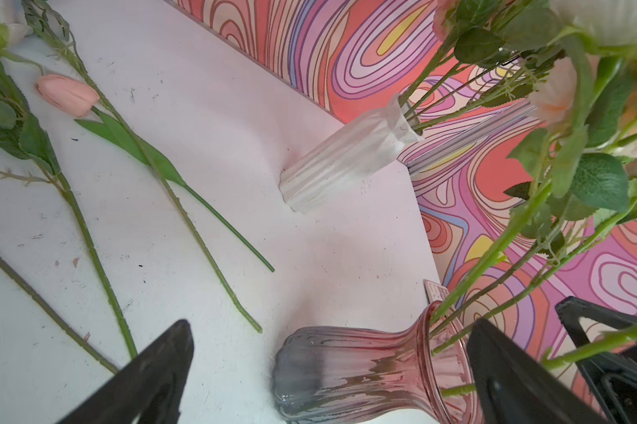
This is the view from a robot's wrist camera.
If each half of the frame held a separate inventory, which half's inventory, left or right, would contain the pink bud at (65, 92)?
left
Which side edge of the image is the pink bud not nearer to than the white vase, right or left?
right
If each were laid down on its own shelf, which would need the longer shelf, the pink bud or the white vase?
the white vase
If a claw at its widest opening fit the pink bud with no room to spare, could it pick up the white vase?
no
